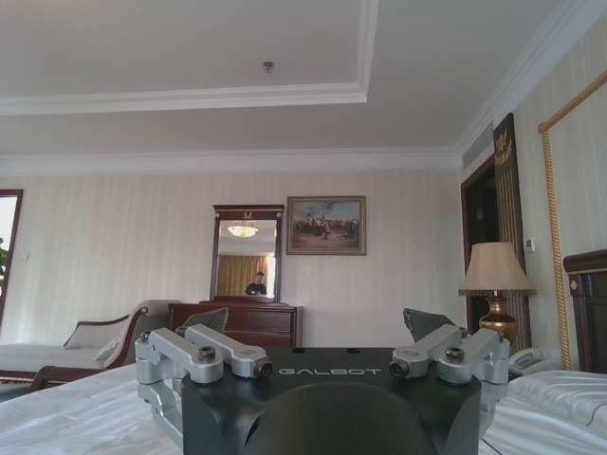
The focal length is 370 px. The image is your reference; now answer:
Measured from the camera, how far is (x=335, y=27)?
89.34 inches

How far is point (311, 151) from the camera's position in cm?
383.3

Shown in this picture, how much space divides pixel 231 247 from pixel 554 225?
2708 millimetres

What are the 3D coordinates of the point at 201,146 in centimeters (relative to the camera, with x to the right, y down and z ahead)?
(-100.3, -86.1, 380.9)

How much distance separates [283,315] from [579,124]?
237.8 cm

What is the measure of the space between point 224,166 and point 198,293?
1347 mm

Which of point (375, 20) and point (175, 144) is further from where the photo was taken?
point (175, 144)

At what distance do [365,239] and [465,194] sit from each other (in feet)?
3.293

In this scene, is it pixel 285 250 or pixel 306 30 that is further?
pixel 285 250

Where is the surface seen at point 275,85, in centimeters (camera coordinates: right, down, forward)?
(-18.7, -113.4, 290.6)

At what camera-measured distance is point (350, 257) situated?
362.9 cm

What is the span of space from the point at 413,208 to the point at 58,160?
3.920m

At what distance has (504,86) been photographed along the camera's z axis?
8.480 feet

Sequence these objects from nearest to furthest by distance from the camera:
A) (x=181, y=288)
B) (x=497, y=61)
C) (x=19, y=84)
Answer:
(x=497, y=61), (x=19, y=84), (x=181, y=288)

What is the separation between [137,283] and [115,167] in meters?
1.324

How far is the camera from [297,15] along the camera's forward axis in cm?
217.7

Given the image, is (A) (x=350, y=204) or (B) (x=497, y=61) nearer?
(B) (x=497, y=61)

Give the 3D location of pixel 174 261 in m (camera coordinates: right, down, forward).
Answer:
(-1.278, 0.317, 3.818)

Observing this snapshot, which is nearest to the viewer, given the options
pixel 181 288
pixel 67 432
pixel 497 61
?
pixel 67 432

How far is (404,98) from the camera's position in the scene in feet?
9.295

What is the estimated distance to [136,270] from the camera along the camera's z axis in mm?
3842

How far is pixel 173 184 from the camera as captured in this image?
13.035 ft

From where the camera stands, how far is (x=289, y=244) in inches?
146.23
